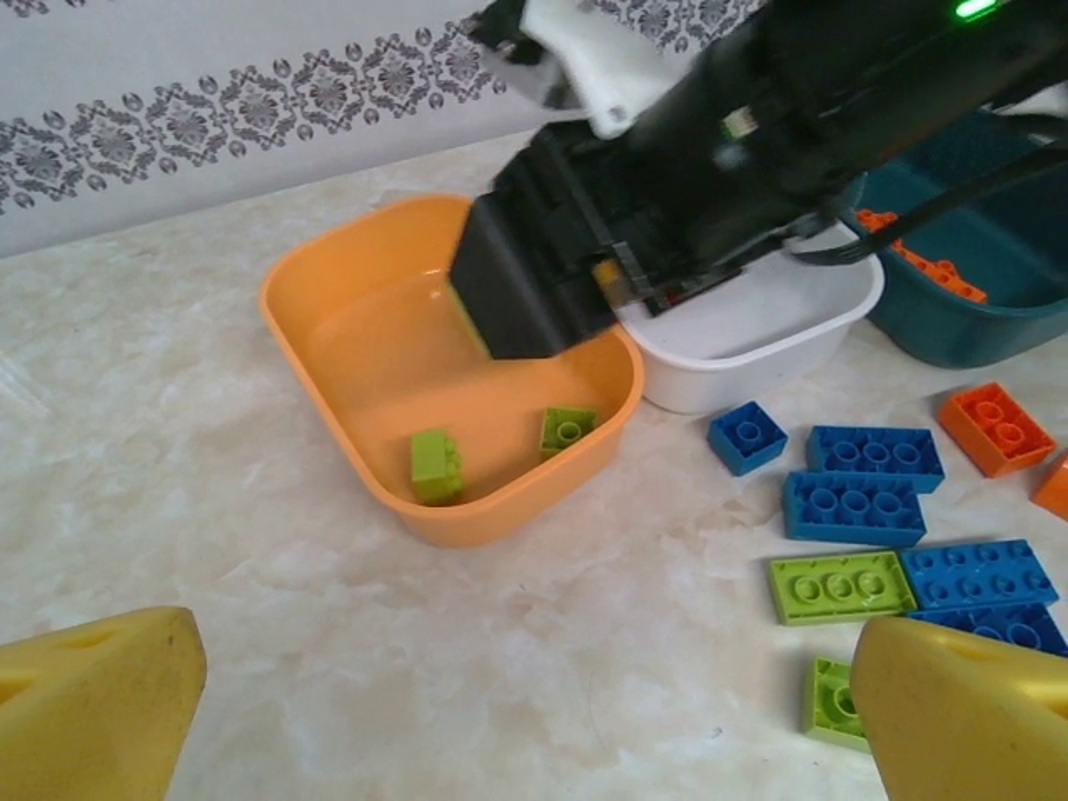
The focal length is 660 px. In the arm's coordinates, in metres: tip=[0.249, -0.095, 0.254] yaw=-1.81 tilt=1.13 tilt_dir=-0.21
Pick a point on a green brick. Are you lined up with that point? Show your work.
Green brick: pixel (828, 716)
Going straight down, the gripper lands: below the picture
Gap right in the picture ≈ 0.119 m
Gap up in the picture ≈ 0.042 m
Picture right, in the arm's axes = (cos(yaw), sin(yaw)) = (cos(-1.81), sin(-1.81)) = (-0.237, -0.972)
Picture up, in the arm's axes = (-sin(yaw), cos(yaw)) = (0.972, -0.237)
Move = gap right * picture right + gap up * picture up = 0.119 * (-0.237, -0.972) + 0.042 * (0.972, -0.237) = (0.013, -0.126) m
New position = tip + move = (0.249, -0.095) + (0.013, -0.126) = (0.262, -0.221) m
Distance to move = sqrt(0.013^2 + (-0.126)^2) = 0.127 m
Lined up (within 0.02 m)? 0.127 >= 0.02, so no
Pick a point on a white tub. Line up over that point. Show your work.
White tub: pixel (743, 324)
Going straight down, the gripper lands: below the picture
Gap right in the picture ≈ 0.133 m
Gap up in the picture ≈ 0.294 m
Picture right, in the arm's axes = (cos(yaw), sin(yaw)) = (cos(-1.81), sin(-1.81)) = (-0.237, -0.972)
Picture up, in the arm's axes = (-sin(yaw), cos(yaw)) = (0.972, -0.237)
Move = gap right * picture right + gap up * picture up = 0.133 * (-0.237, -0.972) + 0.294 * (0.972, -0.237) = (0.254, -0.199) m
New position = tip + move = (0.249, -0.095) + (0.254, -0.199) = (0.503, -0.294) m
Distance to move = sqrt(0.254^2 + (-0.199)^2) = 0.323 m
Lined up before moving (within 0.02 m)? 0.323 >= 0.02, so no
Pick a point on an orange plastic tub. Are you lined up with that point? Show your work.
Orange plastic tub: pixel (357, 307)
Going straight down, the gripper lands: below the picture
Gap right in the picture ≈ -0.137 m
Gap up in the picture ≈ 0.323 m
Picture right, in the arm's axes = (cos(yaw), sin(yaw)) = (cos(-1.81), sin(-1.81)) = (-0.237, -0.972)
Picture up, in the arm's axes = (-sin(yaw), cos(yaw)) = (0.972, -0.237)
Move = gap right * picture right + gap up * picture up = -0.137 * (-0.237, -0.972) + 0.323 * (0.972, -0.237) = (0.346, 0.057) m
New position = tip + move = (0.249, -0.095) + (0.346, 0.057) = (0.595, -0.038) m
Distance to move = sqrt(0.346^2 + 0.057^2) = 0.351 m
Lined up (within 0.02 m)? 0.351 >= 0.02, so no
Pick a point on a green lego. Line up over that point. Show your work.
Green lego: pixel (846, 588)
Going straight down, the gripper lands: below the picture
Gap right in the picture ≈ 0.147 m
Gap up in the picture ≈ 0.104 m
Picture right, in the arm's axes = (cos(yaw), sin(yaw)) = (cos(-1.81), sin(-1.81)) = (-0.237, -0.972)
Picture up, in the arm's axes = (-sin(yaw), cos(yaw)) = (0.972, -0.237)
Move = gap right * picture right + gap up * picture up = 0.147 * (-0.237, -0.972) + 0.104 * (0.972, -0.237) = (0.066, -0.168) m
New position = tip + move = (0.249, -0.095) + (0.066, -0.168) = (0.315, -0.263) m
Distance to move = sqrt(0.066^2 + (-0.168)^2) = 0.180 m
Lined up before moving (within 0.02 m)? 0.180 >= 0.02, so no
